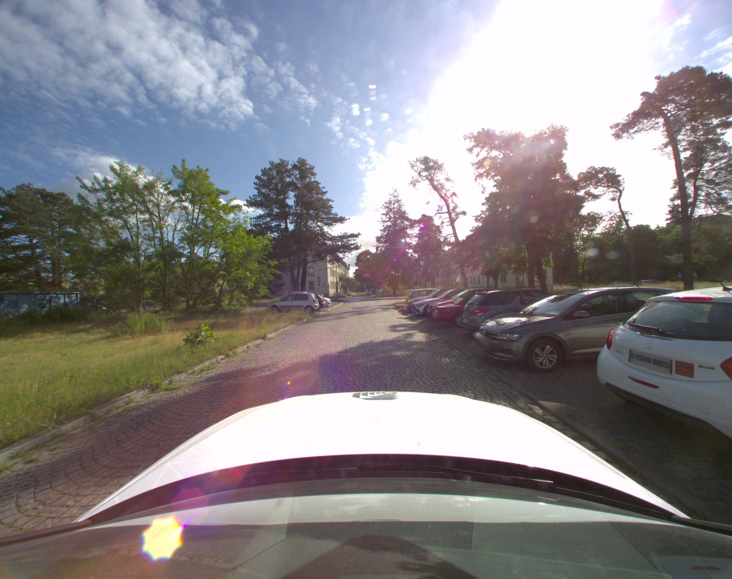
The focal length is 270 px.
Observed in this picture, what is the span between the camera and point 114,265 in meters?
16.5

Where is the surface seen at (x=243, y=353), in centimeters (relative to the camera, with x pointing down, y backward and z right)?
(173, -736, -343)

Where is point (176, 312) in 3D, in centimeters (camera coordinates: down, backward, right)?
(150, -1712, -1218)

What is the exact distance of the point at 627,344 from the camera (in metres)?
3.08

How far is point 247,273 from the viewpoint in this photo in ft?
71.8

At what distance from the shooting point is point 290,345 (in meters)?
7.99

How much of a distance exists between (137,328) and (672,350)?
13652mm

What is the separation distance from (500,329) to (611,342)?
198 cm

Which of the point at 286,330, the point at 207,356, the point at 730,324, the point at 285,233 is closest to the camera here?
the point at 730,324

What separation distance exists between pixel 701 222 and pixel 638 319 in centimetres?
6022

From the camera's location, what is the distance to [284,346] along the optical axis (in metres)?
7.85

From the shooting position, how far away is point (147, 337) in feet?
32.7

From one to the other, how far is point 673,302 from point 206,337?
9036 millimetres

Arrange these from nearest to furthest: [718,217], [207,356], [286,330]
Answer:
1. [207,356]
2. [286,330]
3. [718,217]

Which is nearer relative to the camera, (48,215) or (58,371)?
(58,371)

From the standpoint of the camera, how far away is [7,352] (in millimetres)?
7815

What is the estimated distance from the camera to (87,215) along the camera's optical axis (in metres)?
15.9

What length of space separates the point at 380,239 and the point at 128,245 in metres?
52.4

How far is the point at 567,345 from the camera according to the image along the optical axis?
4925 millimetres

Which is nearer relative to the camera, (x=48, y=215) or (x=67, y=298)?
(x=67, y=298)

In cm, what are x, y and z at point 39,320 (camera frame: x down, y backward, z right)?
(164, -1386, -1678)

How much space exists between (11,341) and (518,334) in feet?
50.7
